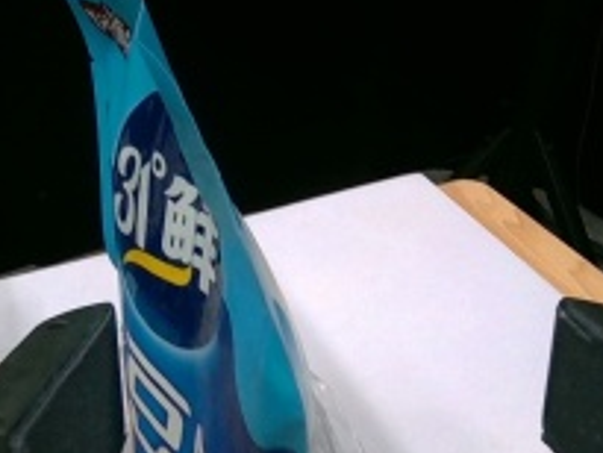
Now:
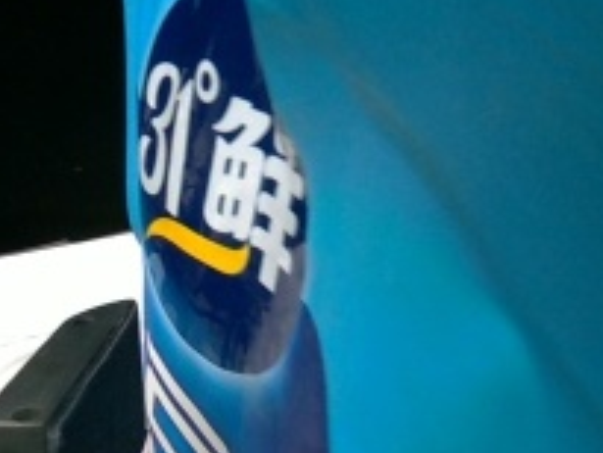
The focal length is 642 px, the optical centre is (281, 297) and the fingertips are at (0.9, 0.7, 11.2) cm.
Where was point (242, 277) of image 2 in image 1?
[189, 287]
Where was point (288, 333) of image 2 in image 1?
[216, 320]
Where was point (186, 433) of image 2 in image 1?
[159, 398]
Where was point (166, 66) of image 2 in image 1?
[131, 149]
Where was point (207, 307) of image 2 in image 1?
[167, 308]
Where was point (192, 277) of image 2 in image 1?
[157, 289]
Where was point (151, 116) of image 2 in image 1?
[122, 180]
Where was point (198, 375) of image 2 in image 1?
[165, 355]
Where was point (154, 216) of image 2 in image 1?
[127, 248]
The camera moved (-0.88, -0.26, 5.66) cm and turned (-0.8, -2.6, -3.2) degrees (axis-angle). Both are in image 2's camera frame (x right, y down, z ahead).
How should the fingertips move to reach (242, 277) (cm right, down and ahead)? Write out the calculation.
Match in image 1: (189, 287)
Lens distortion: small
Without the rotation = (189, 287) rotated by (0.8, 2.6, 3.2) degrees = (219, 274)
Disparity in x = 219 - 242 = -23 px
Pixels from centre = 219 - 281 = -62 px
Depth = (focal length * move right - pixels from centre * move ahead) / disparity = (642 * (-0.88) - (-62) * 5.66) / (-23) = (-564.96 - (-350.92)) / (-23) = -214.04 / (-23) = 9.3 cm
Right of the camera = (x - centre x) * depth / focal length = (242 - 281) * 9.3 / 642 = -0.6 cm
Down from the camera = (y - centre y) * depth / focal length = (277 - 297) * 9.3 / 642 = -0.3 cm
From the fingertips = (right, down, depth) - fingertips = (-0.6, -0.3, 9.3) - (0.9, 0.7, 11.2) = (-1.5, -1.0, -1.9) cm
Between the fingers? maybe
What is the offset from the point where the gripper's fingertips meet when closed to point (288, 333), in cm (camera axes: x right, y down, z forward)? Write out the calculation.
Match in image 1: (216, 320)
Lens distortion: small
Without the rotation = (216, 320) rotated by (0.8, 2.6, 3.2) degrees = (244, 308)
Disparity in x = 244 - 288 = -44 px
Pixels from centre = 244 - 281 = -37 px
Depth = (focal length * move right - pixels from centre * move ahead) / disparity = (642 * (-0.88) - (-37) * 5.66) / (-44) = (-564.96 - (-209.42)) / (-44) = -355.54 / (-44) = 8.1 cm
Right of the camera = (x - centre x) * depth / focal length = (288 - 281) * 8.1 / 642 = 0.1 cm
Down from the camera = (y - centre y) * depth / focal length = (333 - 297) * 8.1 / 642 = 0.5 cm
From the fingertips = (right, down, depth) - fingertips = (0.1, 0.5, 8.1) - (0.9, 0.7, 11.2) = (-0.8, -0.2, -3.1) cm
Between the fingers? maybe
